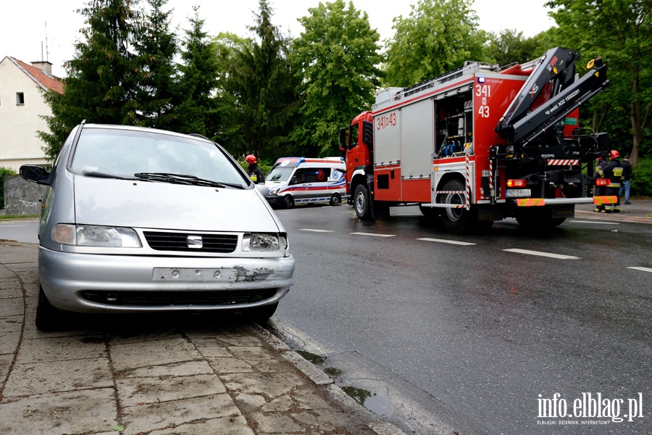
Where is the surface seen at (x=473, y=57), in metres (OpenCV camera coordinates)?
(10.32, -11.19, 39.75)

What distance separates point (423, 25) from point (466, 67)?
30699mm

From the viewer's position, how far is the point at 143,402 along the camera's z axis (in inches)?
115

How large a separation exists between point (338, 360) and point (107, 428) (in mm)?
1790

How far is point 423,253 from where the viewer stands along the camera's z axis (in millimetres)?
8977

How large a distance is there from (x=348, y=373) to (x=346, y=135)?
46.0 ft

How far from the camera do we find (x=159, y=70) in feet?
106

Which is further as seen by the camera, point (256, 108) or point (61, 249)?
point (256, 108)

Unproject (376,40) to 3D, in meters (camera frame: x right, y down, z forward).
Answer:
(3.71, -12.99, 41.81)

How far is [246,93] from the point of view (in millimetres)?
44656

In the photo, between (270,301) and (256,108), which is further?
(256,108)

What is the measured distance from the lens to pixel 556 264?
758 centimetres

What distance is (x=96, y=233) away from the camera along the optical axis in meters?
3.88

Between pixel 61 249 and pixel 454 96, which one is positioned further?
pixel 454 96

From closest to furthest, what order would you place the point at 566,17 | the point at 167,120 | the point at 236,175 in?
the point at 236,175
the point at 566,17
the point at 167,120

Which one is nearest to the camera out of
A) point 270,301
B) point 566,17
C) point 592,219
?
point 270,301

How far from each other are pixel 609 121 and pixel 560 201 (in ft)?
69.2

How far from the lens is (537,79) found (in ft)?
35.6

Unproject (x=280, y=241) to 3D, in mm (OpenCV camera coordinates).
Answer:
(-362, 194, 4535)

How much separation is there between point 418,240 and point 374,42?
33.2m

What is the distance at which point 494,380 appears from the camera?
3549 mm

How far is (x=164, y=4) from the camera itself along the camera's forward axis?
110 ft

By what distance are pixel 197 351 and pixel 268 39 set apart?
43.8m
